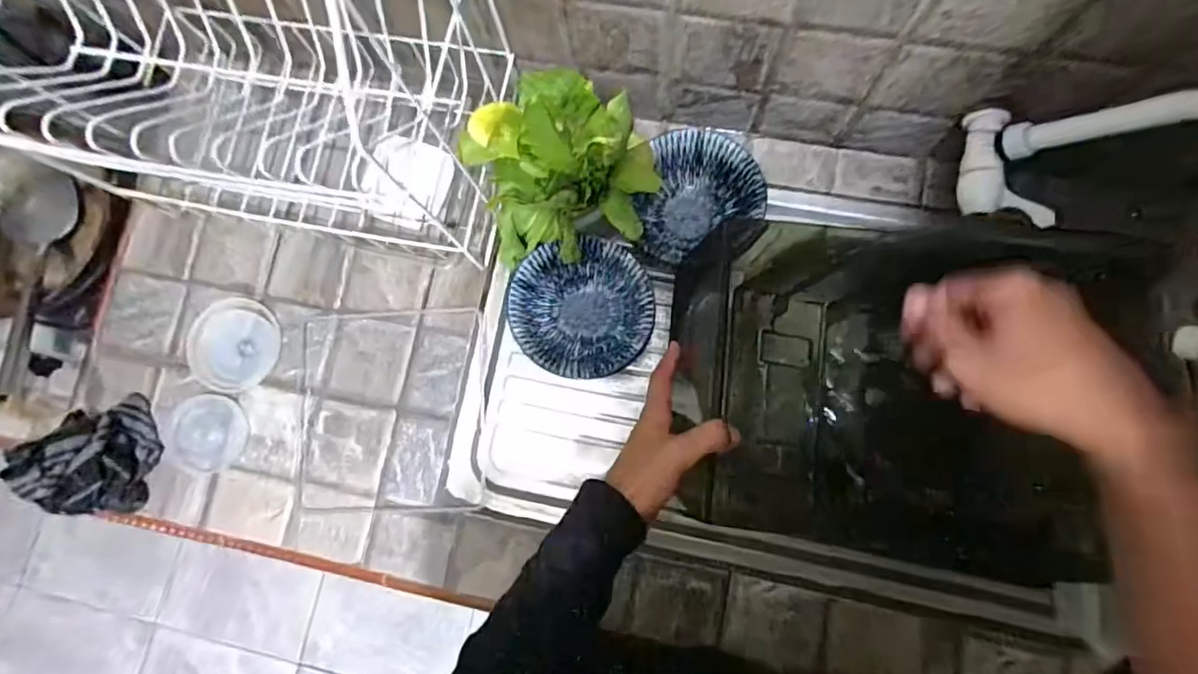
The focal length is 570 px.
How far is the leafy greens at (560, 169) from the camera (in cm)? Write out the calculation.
Opposite edges: (558, 69), (631, 242)
Actual span ≈ 17.3 cm
Span in the image = √((631 − 558)² + (242 − 69)²) = 188 px
Depth = focal length × actual span ÷ span in the image = 570 × 17.3 ÷ 188 = 52.5 cm
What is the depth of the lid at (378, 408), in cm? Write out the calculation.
Opposite edges: (395, 311), (395, 507)
Actual span ≈ 22.7 cm
Span in the image = 507 − 311 = 196 px
Depth = focal length × actual span ÷ span in the image = 570 × 22.7 ÷ 196 = 66.0 cm
